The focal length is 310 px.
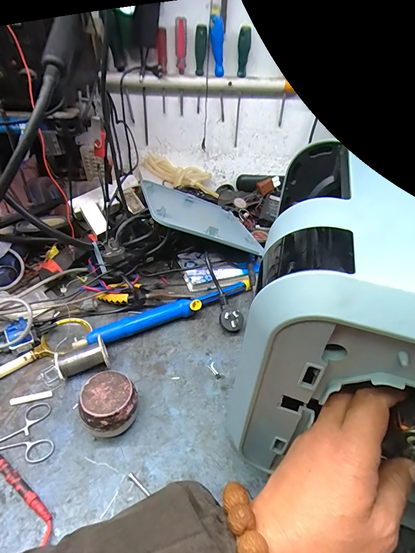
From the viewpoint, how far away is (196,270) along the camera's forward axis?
58.0 centimetres

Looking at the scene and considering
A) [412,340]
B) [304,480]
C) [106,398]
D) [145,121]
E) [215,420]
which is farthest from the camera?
[145,121]

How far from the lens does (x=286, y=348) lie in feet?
0.678

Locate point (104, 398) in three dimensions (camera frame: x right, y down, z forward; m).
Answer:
(-0.112, 0.134, 0.343)

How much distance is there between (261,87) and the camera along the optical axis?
27.32 inches

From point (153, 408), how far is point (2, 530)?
0.174m

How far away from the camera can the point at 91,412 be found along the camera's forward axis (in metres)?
0.333

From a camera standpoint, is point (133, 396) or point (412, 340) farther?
point (133, 396)

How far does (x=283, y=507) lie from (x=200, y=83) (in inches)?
28.76

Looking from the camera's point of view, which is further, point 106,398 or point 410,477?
point 106,398

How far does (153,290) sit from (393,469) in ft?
1.292

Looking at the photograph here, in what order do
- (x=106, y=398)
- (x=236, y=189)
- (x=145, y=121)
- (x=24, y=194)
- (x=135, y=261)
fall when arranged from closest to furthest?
1. (x=106, y=398)
2. (x=135, y=261)
3. (x=24, y=194)
4. (x=145, y=121)
5. (x=236, y=189)

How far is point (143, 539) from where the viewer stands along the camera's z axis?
0.674 ft

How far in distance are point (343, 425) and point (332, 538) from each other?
0.216ft

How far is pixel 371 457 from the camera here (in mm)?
206

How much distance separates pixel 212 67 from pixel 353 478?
2.395ft

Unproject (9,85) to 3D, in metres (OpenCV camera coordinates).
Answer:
(-0.257, -0.249, 0.409)

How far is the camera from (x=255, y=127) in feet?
2.480

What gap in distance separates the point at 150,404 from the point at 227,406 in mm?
99

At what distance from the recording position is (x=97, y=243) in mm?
597

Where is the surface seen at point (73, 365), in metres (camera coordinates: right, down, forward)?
(-0.178, 0.118, 0.415)

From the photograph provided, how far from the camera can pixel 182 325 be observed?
0.509 metres
